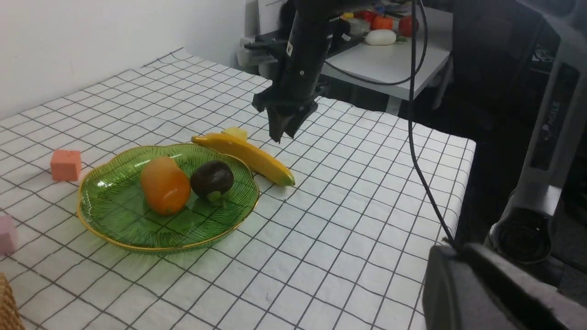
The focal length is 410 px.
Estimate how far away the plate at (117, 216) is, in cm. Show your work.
Physical size ≈ 25.3 cm
Edges: (78, 204), (259, 193)
Apparent size = sqrt((259 - 78)^2 + (204 - 193)^2) = 181 px
Depth = focal length * physical size / apparent size = 410 * 25.3 / 181 = 57.3 cm
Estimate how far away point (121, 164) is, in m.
0.658
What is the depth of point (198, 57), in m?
1.214
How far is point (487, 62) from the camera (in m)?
1.572
